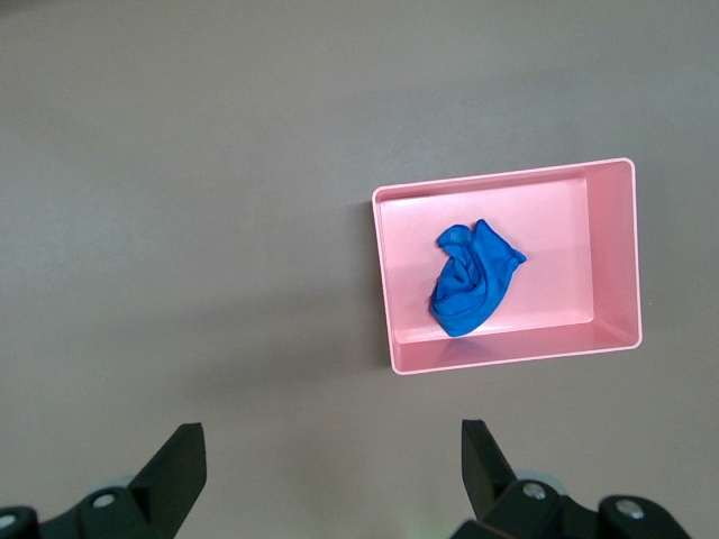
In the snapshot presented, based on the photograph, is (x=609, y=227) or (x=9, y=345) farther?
(x=9, y=345)

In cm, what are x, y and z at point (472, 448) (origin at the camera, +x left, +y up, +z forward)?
(-3.4, -5.5, 13.3)

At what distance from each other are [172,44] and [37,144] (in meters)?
0.25

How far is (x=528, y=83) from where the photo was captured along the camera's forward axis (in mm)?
596

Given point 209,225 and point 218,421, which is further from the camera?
point 218,421

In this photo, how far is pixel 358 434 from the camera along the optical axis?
0.68 meters

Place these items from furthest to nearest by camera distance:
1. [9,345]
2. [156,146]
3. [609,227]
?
[9,345] → [156,146] → [609,227]

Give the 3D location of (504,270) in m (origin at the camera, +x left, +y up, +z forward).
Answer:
(-0.202, 0.002, 0.614)

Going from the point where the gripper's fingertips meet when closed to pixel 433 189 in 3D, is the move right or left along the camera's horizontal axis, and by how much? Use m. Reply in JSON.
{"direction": "right", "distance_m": 0.108}

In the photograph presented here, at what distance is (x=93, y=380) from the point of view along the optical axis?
0.67 meters

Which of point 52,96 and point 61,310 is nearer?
point 52,96

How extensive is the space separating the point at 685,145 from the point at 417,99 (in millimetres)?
381

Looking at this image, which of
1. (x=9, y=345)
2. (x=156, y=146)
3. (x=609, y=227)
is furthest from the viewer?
(x=9, y=345)

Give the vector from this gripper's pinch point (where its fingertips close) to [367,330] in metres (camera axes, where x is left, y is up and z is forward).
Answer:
(-0.019, -0.029, 0.488)

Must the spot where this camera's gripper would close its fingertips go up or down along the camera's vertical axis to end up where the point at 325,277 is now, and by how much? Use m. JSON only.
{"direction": "up", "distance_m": 0.050}

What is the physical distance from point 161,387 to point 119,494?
0.63 meters

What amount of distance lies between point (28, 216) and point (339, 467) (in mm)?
607

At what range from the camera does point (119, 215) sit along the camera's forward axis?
63.5 cm

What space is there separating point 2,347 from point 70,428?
0.532 feet

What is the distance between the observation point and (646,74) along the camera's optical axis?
590 millimetres

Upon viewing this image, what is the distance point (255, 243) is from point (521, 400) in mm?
467

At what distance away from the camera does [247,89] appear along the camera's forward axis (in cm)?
60.5

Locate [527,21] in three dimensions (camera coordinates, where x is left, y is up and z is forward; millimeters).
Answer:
(-224, 338, 584)

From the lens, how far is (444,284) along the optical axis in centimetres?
62.7

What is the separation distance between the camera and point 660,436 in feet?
2.18

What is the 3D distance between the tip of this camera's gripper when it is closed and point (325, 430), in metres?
0.55

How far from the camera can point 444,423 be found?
0.67 metres
